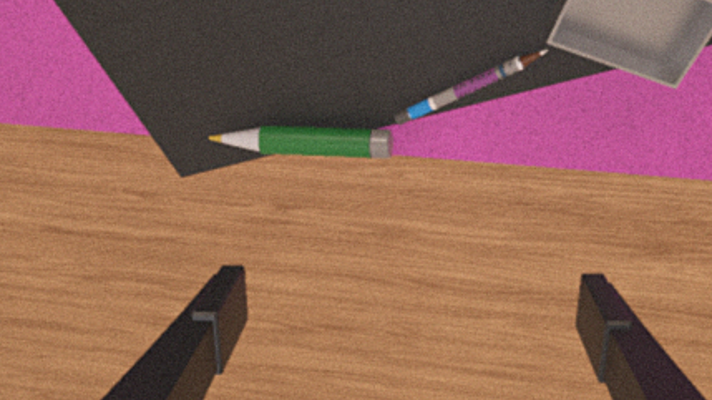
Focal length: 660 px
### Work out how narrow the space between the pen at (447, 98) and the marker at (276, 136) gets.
Around 8mm.

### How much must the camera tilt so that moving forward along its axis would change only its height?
Around 42°.

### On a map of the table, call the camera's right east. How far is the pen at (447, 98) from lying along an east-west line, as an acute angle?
Around 36°.

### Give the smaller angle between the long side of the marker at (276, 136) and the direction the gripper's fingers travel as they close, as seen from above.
Around 4°.

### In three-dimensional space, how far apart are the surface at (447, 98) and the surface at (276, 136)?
Around 115mm.

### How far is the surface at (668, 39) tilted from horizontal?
Around 0°.

